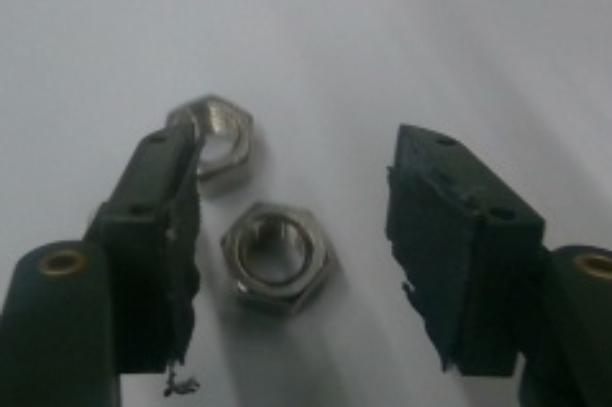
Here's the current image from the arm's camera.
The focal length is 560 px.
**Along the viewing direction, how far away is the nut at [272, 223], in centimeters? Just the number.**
12.8

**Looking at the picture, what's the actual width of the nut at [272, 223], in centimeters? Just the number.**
2.4

